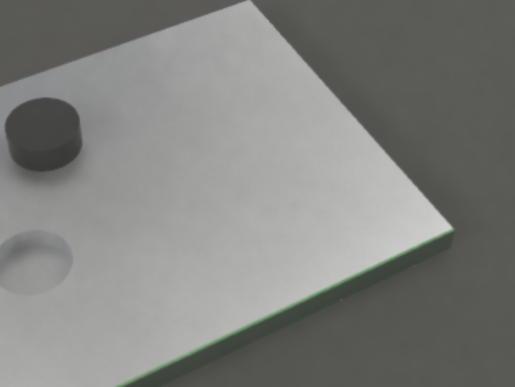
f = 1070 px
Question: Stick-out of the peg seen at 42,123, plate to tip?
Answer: 9 mm

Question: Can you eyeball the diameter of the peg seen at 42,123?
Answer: 23 mm

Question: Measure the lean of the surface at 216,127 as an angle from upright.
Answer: 90 degrees

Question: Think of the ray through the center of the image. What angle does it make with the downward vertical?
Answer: 41 degrees

